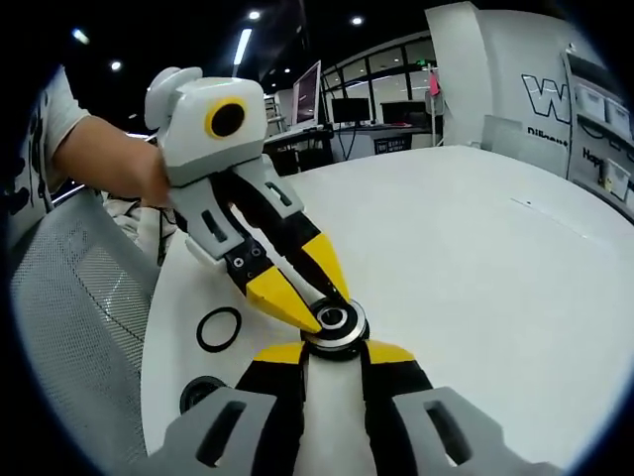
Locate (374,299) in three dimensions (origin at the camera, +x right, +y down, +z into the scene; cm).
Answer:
(3.7, 4.3, 15.5)

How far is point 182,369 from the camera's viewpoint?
0.113 metres

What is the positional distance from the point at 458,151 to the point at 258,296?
33.97 inches

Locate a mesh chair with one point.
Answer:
(69, 316)

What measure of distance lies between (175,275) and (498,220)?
1.456 ft

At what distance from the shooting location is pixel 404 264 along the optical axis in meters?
0.184

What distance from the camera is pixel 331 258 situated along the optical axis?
0.138 metres

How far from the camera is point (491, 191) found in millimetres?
300

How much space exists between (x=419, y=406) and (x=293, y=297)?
86 mm

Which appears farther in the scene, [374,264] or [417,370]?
[374,264]

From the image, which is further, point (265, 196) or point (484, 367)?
point (265, 196)

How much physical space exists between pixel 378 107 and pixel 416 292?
4.104 m

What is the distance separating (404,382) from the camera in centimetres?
6.4

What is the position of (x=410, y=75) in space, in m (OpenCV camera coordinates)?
(1.380, -2.763, 2.413)

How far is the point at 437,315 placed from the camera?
13.0 cm

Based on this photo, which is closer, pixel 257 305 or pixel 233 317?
pixel 257 305

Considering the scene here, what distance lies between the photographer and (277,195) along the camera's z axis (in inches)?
5.87

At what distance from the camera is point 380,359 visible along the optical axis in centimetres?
8.6
